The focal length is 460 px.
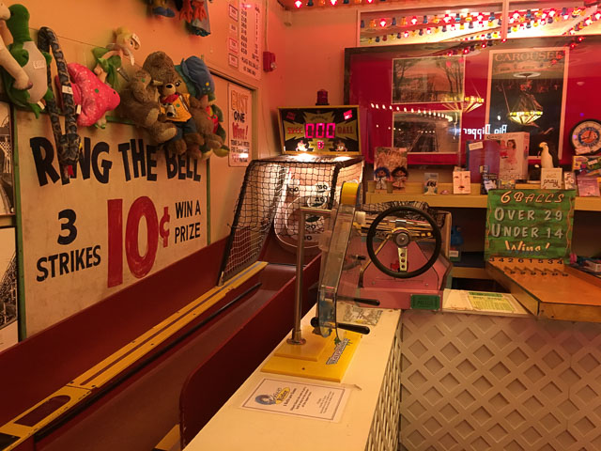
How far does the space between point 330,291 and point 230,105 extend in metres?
2.37

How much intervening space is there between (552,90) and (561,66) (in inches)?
8.0

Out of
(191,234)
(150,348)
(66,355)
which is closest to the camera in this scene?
(66,355)

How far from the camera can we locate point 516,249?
227 centimetres

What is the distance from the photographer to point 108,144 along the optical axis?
6.62 feet

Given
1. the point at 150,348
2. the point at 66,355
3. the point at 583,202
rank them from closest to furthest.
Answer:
the point at 66,355
the point at 150,348
the point at 583,202

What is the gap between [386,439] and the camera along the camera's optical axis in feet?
4.60

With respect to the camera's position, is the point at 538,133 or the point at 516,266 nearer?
the point at 516,266

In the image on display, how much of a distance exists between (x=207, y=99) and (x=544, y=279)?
2.02m

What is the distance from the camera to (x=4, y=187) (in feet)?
4.98

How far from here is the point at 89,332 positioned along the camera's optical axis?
6.15 ft

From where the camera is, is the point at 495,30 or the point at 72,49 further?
the point at 495,30

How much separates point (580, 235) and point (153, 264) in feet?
11.9

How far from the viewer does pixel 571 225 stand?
221cm

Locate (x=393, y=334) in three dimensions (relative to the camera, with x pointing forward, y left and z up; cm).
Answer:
(158, -32, -37)

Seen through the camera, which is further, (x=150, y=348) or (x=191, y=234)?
(x=191, y=234)

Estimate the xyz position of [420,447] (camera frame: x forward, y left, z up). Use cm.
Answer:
(189, -49, -91)

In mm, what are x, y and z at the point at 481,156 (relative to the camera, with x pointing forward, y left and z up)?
(3848, -1513, 578)

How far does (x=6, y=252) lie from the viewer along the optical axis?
5.07 ft

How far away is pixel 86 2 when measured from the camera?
1.89 meters

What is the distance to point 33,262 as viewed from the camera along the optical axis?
5.46 ft

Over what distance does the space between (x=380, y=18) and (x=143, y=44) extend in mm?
2682

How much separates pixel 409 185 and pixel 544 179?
1003 mm
